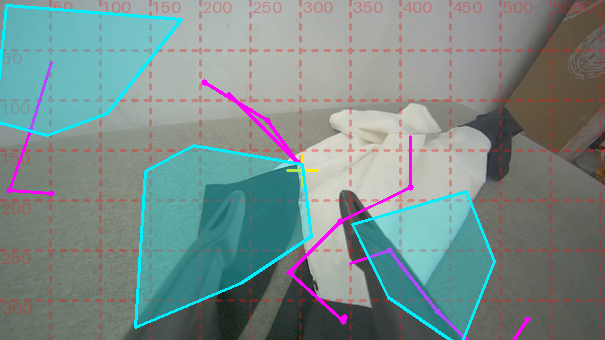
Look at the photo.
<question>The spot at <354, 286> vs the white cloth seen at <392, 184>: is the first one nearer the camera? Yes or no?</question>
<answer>Yes</answer>
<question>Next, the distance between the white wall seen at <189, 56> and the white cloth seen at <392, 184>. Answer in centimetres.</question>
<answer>Roughly 43.5 cm</answer>
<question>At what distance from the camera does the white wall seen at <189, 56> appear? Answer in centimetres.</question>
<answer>Roughly 44.4 cm</answer>
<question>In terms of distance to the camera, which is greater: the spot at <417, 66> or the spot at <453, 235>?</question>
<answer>The spot at <417, 66></answer>
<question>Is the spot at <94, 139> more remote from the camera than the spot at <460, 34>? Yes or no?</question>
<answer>No</answer>
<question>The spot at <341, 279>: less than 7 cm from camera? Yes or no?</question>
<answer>No</answer>
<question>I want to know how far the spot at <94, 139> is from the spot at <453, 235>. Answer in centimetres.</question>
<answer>Roughly 47.2 cm</answer>
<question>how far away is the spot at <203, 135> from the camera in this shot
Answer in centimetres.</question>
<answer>Roughly 34.8 cm</answer>
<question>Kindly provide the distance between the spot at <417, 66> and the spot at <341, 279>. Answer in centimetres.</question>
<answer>Roughly 66.5 cm</answer>
